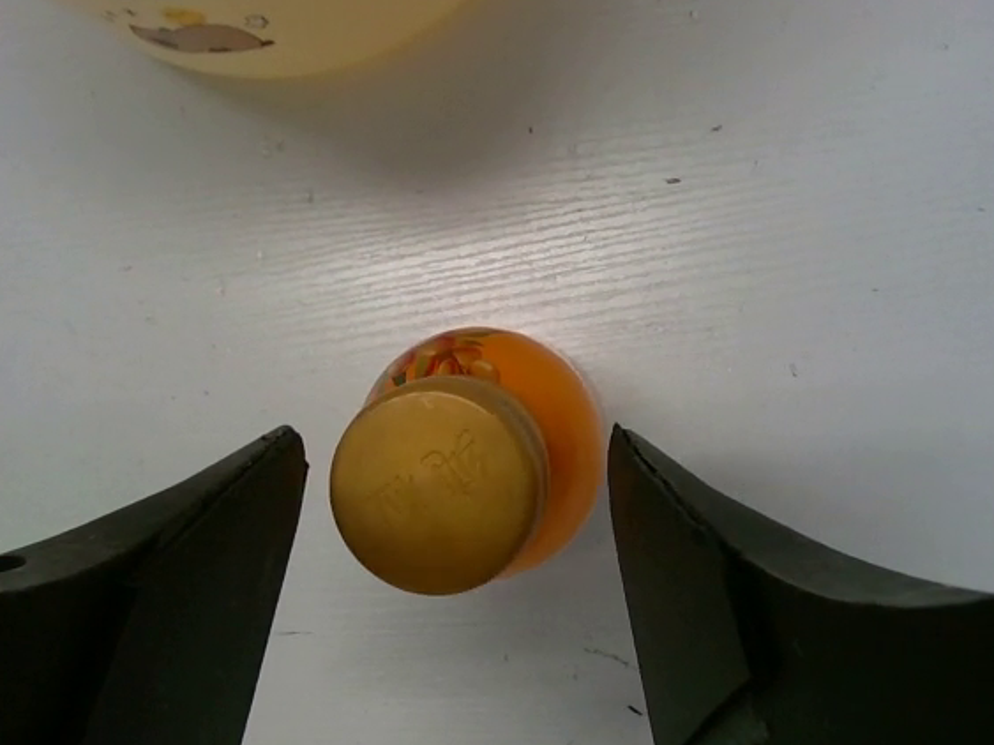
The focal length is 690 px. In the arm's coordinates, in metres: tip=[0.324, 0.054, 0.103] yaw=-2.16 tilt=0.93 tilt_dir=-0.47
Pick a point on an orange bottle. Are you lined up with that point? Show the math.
Orange bottle: pixel (466, 468)
Where the gripper would land if it went straight down: (455, 445)
Error right in the image: about 0.008 m
Error up in the image: about -0.002 m
Image right, in the arm's axes = (cos(yaw), sin(yaw)) = (cos(-2.16), sin(-2.16)) = (-0.556, -0.831)
Image up, in the arm's axes = (-sin(yaw), cos(yaw)) = (0.831, -0.556)
Move = error right * image right + error up * image up = 0.008 * (-0.556, -0.831) + (-0.002) * (0.831, -0.556) = (-0.006, -0.006) m
New position = tip + move = (0.324, 0.054) + (-0.006, -0.006) = (0.318, 0.048) m
Distance to move = sqrt((-0.006)^2 + (-0.006)^2) = 0.008 m
Lined up (within 0.02 m)? 0.008 < 0.02, so yes
